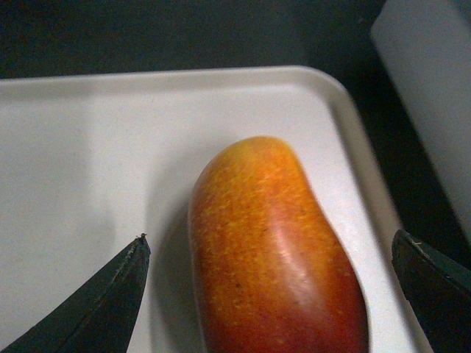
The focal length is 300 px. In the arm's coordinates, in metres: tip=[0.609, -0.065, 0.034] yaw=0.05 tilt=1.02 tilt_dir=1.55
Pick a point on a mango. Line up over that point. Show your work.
Mango: pixel (278, 290)
Spot straight below the gripper: (269, 249)
Gap right in the picture ≈ 0.000 m
Gap up in the picture ≈ -0.015 m
Picture right, in the arm's axes = (cos(yaw), sin(yaw)) = (cos(0.05), sin(0.05)) = (0.999, 0.050)
Picture up, in the arm's axes = (-sin(yaw), cos(yaw)) = (-0.050, 0.999)
Move = gap right * picture right + gap up * picture up = 0.000 * (0.999, 0.050) + (-0.015) * (-0.050, 0.999) = (0.001, -0.015) m
Target = tip + move = (0.609, -0.065) + (0.001, -0.015) = (0.610, -0.080) m
Distance to move = sqrt(0.001^2 + (-0.015)^2) = 0.015 m
Lined up to begin with (within 0.02 m)? 0.015 < 0.02, so yes
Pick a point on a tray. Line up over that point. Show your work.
Tray: pixel (105, 154)
Spot straight below the gripper: (269, 249)
Gap right in the picture ≈ -0.078 m
Gap up in the picture ≈ 0.062 m
Picture right, in the arm's axes = (cos(yaw), sin(yaw)) = (cos(0.05), sin(0.05)) = (0.999, 0.050)
Picture up, in the arm's axes = (-sin(yaw), cos(yaw)) = (-0.050, 0.999)
Move = gap right * picture right + gap up * picture up = -0.078 * (0.999, 0.050) + 0.062 * (-0.050, 0.999) = (-0.081, 0.058) m
Target = tip + move = (0.609, -0.065) + (-0.081, 0.058) = (0.528, -0.007) m
Distance to move = sqrt((-0.081)^2 + 0.058^2) = 0.100 m
Lined up to begin with (within 0.02 m)? 0.100 >= 0.02, so no
